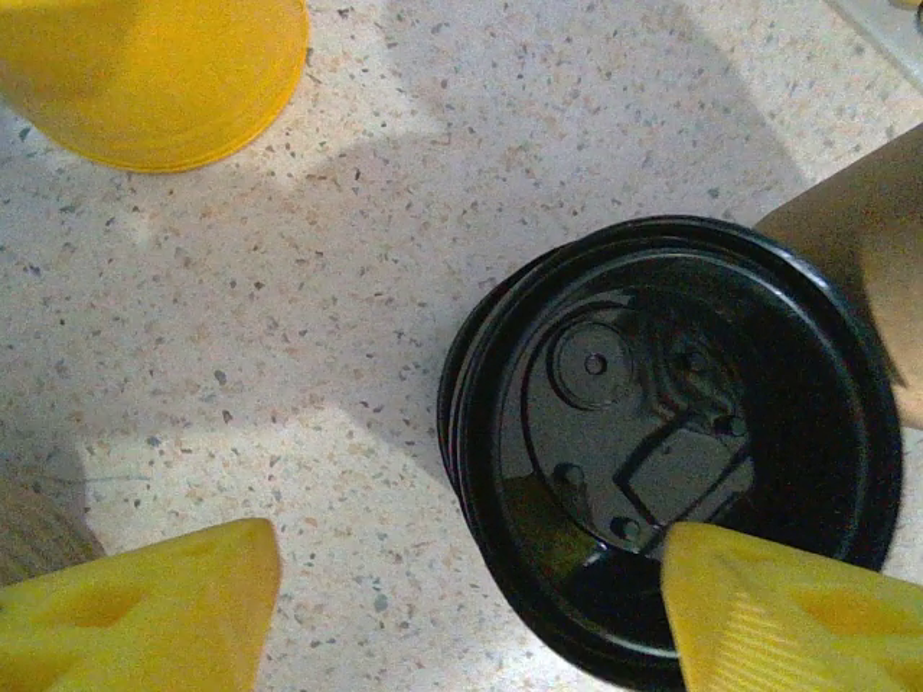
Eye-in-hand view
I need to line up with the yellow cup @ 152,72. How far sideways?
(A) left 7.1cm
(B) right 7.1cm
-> (A) left 7.1cm
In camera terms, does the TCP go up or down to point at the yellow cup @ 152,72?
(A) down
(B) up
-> (B) up
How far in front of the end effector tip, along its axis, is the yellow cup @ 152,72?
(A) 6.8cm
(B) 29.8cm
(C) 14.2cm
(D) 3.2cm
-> (A) 6.8cm
